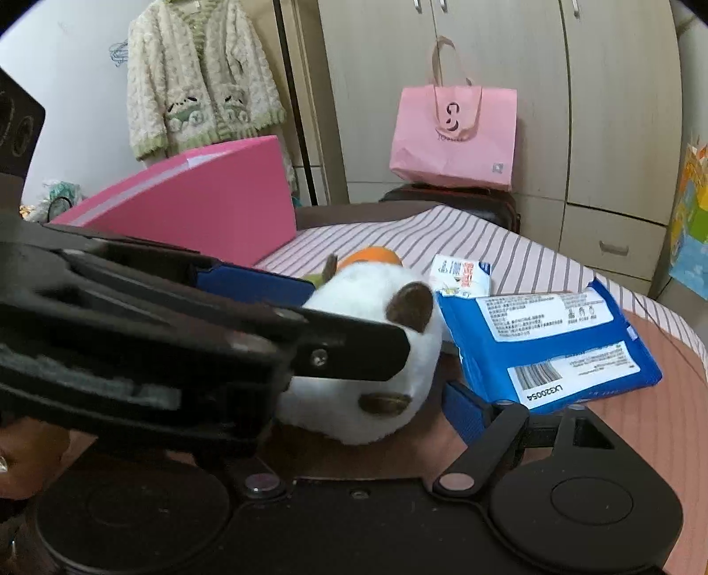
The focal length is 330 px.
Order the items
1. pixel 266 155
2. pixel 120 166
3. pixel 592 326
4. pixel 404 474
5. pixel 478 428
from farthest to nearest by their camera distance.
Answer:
pixel 120 166 > pixel 266 155 > pixel 592 326 > pixel 404 474 > pixel 478 428

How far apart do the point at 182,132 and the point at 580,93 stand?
115.8 centimetres

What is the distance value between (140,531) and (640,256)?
1116 mm

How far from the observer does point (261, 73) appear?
89.4 centimetres

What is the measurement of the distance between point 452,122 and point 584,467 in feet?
2.725

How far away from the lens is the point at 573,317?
0.155 m

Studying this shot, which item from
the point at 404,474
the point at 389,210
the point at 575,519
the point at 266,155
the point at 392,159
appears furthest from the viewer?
the point at 392,159

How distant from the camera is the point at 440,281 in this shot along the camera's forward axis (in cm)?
20.9

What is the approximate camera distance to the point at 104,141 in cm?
101.5

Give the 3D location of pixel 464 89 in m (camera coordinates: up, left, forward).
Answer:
(0.559, -0.263, 0.654)

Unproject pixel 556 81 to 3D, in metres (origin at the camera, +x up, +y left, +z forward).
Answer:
(0.583, -0.497, 0.563)

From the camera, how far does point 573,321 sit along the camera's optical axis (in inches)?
6.06

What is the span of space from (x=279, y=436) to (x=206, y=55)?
3.968ft

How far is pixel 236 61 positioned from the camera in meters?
0.849

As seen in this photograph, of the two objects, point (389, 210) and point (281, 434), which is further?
point (389, 210)

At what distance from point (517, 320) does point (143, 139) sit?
1084mm

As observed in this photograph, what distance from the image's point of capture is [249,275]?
0.142m

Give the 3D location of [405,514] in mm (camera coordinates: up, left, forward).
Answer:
(-35, -8, 49)

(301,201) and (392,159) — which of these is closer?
(392,159)

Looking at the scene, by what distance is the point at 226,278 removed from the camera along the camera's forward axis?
0.447 feet

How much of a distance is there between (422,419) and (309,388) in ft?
0.214

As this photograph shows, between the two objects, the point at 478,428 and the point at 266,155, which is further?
the point at 266,155

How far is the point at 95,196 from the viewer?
0.289 m
